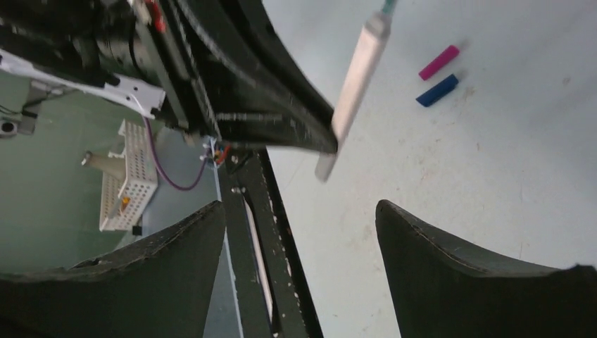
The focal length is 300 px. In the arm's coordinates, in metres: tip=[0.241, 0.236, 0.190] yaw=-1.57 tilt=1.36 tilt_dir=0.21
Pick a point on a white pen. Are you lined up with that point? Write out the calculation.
White pen: at (355, 78)
Spot straight below the gripper: (447, 243)
Error right in the picture ≈ 0.035 m (measured parallel to the ground, though from here the point appears left of the landing spot)
Error up in the picture ≈ 0.060 m
Picture right, in the arm's axes = (cos(yaw), sin(yaw)) = (cos(-1.57), sin(-1.57)) = (0.001, -1.000)
Picture up, in the arm's axes = (-sin(yaw), cos(yaw)) = (1.000, 0.001)
Move = error right × picture right + error up × picture up = 0.035 × (0.001, -1.000) + 0.060 × (1.000, 0.001) = (0.060, -0.035) m
New position = tip + move = (0.241, 0.236) + (0.060, -0.035) = (0.301, 0.201) m
Distance to move = √(0.060² + (-0.035)²) = 0.069 m
Lined up (within 0.02 m)? 0.069 ≥ 0.02, so no
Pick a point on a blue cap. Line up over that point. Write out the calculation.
Blue cap: at (436, 91)
Spot straight below the gripper: (447, 243)
Error right in the picture ≈ 0.022 m (measured parallel to the ground, though from here the point appears left of the landing spot)
Error up in the picture ≈ 0.145 m
Picture right, in the arm's axes = (cos(yaw), sin(yaw)) = (cos(-1.57), sin(-1.57)) = (0.001, -1.000)
Picture up, in the arm's axes = (-sin(yaw), cos(yaw)) = (1.000, 0.001)
Move = error right × picture right + error up × picture up = 0.022 × (0.001, -1.000) + 0.145 × (1.000, 0.001) = (0.145, -0.022) m
New position = tip + move = (0.241, 0.236) + (0.145, -0.022) = (0.386, 0.214) m
Distance to move = √(0.145² + (-0.022)²) = 0.147 m
Lined up to begin with (within 0.02 m)? 0.147 ≥ 0.02, so no
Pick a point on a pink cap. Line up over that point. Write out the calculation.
Pink cap: at (438, 63)
Spot straight below the gripper: (447, 243)
Error right in the picture ≈ 0.030 m (measured parallel to the ground, though from here the point appears left of the landing spot)
Error up in the picture ≈ 0.176 m
Picture right, in the arm's axes = (cos(yaw), sin(yaw)) = (cos(-1.57), sin(-1.57)) = (0.001, -1.000)
Picture up, in the arm's axes = (-sin(yaw), cos(yaw)) = (1.000, 0.001)
Move = error right × picture right + error up × picture up = 0.030 × (0.001, -1.000) + 0.176 × (1.000, 0.001) = (0.176, -0.030) m
New position = tip + move = (0.241, 0.236) + (0.176, -0.030) = (0.417, 0.206) m
Distance to move = √(0.176² + (-0.030)²) = 0.179 m
Lined up to begin with (within 0.02 m)? 0.179 ≥ 0.02, so no
